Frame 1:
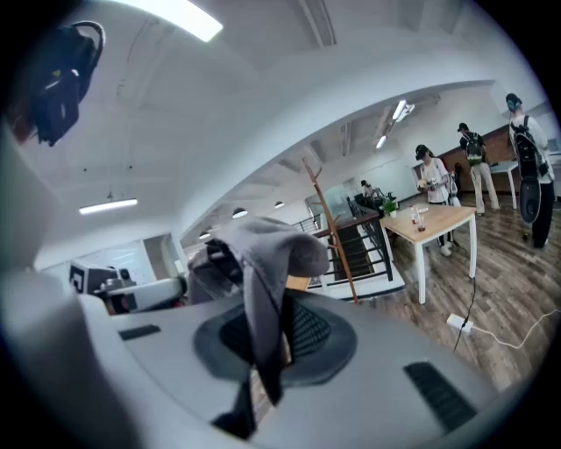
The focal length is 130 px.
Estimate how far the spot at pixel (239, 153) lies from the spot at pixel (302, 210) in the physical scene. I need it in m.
~6.22 meters
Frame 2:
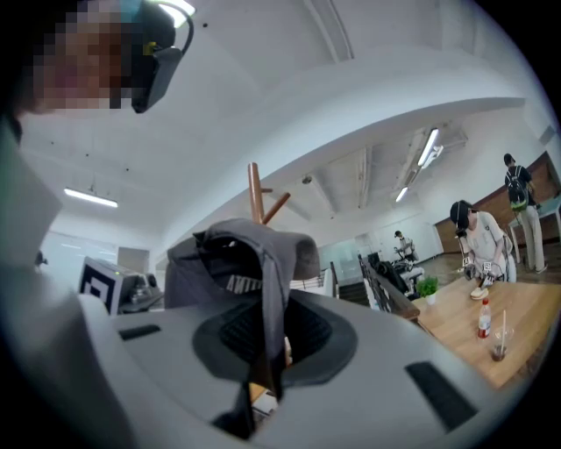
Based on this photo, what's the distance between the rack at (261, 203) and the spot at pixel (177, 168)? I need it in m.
~2.79 meters
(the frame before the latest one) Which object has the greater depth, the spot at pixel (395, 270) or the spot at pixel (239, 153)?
The spot at pixel (239, 153)
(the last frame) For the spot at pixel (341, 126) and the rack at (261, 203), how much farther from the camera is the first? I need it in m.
~0.57 meters
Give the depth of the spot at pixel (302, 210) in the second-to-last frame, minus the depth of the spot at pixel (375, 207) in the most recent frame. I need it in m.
2.45 meters
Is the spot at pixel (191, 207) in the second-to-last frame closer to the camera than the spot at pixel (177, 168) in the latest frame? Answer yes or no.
No
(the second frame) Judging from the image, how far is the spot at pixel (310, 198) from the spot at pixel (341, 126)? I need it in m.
~3.85 meters
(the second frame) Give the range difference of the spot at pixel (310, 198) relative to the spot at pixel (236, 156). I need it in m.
~3.10 meters
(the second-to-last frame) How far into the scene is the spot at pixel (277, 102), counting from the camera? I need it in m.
~1.56 meters
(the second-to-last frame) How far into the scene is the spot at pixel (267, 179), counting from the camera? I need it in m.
~5.92 meters
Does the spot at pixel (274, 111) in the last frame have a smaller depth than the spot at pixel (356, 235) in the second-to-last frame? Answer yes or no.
Yes
